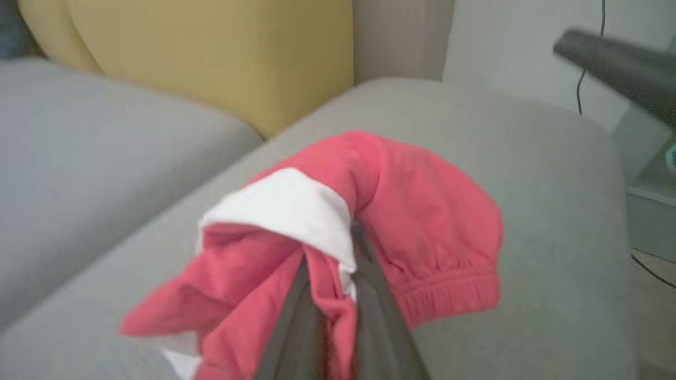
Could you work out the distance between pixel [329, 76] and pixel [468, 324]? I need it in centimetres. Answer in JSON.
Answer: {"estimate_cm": 57.8}
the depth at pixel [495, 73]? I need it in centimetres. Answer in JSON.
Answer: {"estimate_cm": 75.9}
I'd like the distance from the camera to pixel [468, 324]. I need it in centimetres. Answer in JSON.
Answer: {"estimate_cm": 21.1}
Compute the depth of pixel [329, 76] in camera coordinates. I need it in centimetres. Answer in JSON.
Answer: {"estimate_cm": 60.9}
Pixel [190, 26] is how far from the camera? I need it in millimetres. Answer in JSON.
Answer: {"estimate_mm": 576}
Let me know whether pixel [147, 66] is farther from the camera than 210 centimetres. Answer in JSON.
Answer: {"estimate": false}
